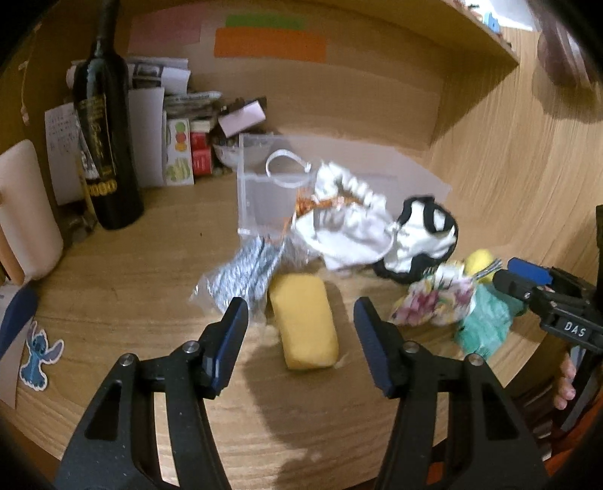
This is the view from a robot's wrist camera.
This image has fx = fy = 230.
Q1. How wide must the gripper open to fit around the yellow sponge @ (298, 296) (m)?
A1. Approximately 0.035 meters.

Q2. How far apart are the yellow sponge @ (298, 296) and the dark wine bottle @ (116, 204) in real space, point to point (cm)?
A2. Approximately 23.9 centimeters.

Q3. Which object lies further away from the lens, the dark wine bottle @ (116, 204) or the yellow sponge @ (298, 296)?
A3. The dark wine bottle.

